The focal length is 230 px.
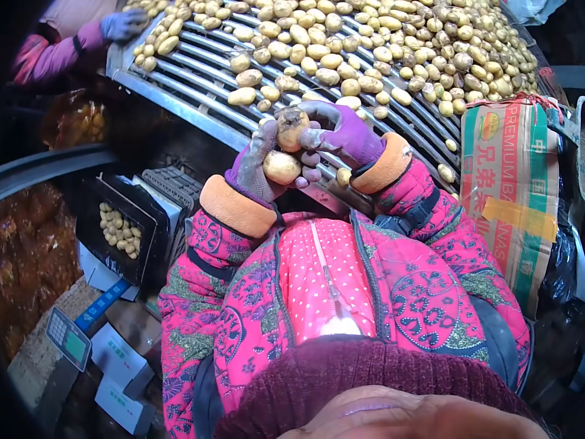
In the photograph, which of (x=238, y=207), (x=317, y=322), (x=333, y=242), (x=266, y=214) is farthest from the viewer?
(x=266, y=214)

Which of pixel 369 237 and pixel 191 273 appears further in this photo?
pixel 191 273

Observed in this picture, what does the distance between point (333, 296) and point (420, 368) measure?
0.10 metres

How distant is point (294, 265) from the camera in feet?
0.78

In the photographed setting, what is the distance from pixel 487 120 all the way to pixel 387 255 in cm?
39.0

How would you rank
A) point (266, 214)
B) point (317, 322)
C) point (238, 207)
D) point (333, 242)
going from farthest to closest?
point (266, 214)
point (238, 207)
point (333, 242)
point (317, 322)

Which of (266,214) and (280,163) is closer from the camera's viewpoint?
(280,163)

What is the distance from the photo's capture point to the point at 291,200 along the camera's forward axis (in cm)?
65.5

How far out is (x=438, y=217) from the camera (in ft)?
0.91

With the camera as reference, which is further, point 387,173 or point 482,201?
point 482,201

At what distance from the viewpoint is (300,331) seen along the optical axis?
0.17 m

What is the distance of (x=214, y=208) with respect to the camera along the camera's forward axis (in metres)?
0.27

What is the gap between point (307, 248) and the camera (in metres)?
0.26

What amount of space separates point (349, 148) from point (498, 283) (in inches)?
9.24

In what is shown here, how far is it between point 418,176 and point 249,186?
223 mm

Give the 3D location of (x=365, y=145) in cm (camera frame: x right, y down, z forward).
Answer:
(8.8, -9.2, 25.6)

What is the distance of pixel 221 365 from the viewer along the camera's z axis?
0.515 ft

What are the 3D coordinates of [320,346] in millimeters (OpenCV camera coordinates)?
(16, 77, 121)

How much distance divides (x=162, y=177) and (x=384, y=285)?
3.774 feet

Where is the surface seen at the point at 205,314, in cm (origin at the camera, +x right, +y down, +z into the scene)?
(-11.4, 12.1, 25.6)

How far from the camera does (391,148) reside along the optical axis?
25.1cm

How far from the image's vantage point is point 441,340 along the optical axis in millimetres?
122

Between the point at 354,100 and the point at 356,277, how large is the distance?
1.140 ft
